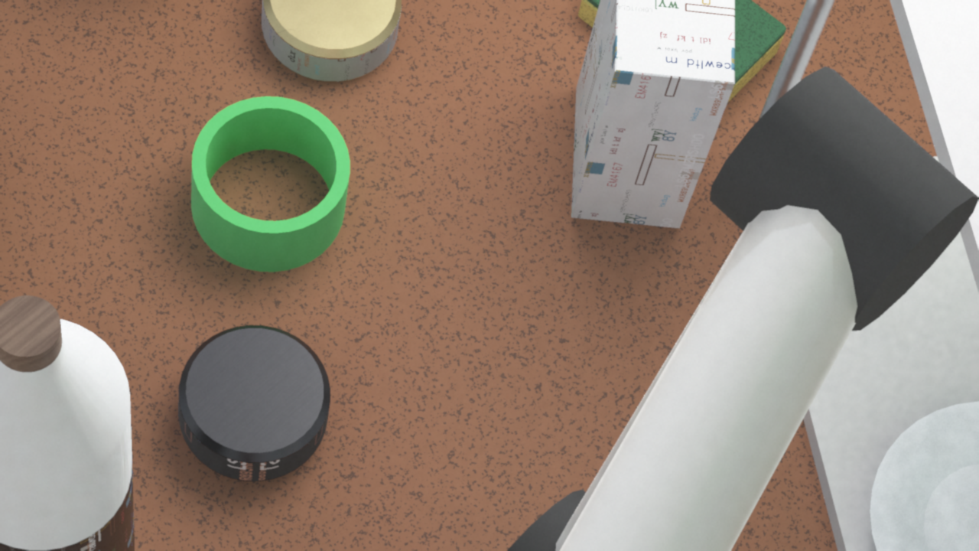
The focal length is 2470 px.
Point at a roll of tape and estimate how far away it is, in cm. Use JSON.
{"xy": [272, 133], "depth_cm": 147.9}
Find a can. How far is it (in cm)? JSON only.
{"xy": [253, 402], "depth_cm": 137.8}
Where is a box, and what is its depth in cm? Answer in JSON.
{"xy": [649, 107], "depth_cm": 138.2}
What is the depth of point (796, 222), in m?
0.922
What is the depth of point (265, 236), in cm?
141.8
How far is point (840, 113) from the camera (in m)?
0.930
